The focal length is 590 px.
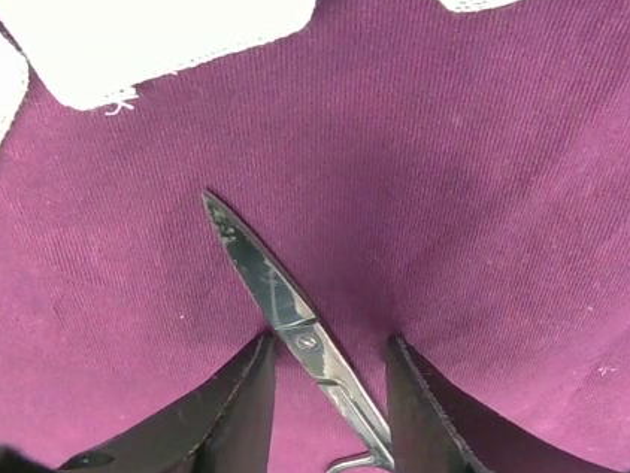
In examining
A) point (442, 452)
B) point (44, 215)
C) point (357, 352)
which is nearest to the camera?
point (442, 452)

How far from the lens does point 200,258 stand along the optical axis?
11.9 centimetres

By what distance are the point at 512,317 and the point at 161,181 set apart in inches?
3.12

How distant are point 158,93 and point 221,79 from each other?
1.1cm

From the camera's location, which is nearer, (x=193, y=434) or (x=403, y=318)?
(x=193, y=434)

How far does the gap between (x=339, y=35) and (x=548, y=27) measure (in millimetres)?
31

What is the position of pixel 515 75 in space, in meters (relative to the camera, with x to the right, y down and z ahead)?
(0.031, -0.025, 0.091)

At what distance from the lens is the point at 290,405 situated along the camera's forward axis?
0.16m

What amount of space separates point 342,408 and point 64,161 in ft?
0.30

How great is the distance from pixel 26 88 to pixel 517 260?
0.09 metres

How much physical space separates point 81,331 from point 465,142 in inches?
3.76

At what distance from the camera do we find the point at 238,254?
118 mm

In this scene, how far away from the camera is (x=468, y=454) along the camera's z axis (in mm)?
73

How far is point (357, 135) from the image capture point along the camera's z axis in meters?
0.10

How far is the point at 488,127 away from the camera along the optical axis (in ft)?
0.32

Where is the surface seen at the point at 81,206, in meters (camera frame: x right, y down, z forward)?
(-0.044, -0.005, 0.112)

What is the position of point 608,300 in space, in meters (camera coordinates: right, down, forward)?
(0.063, 0.014, 0.124)

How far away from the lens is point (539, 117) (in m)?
0.10

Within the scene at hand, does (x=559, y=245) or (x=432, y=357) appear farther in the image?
(x=432, y=357)

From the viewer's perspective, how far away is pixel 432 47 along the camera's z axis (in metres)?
0.09

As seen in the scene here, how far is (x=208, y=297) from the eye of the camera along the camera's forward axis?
0.13m

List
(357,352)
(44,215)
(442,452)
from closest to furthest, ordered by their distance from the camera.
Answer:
(442,452), (44,215), (357,352)

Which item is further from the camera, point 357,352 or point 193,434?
point 357,352
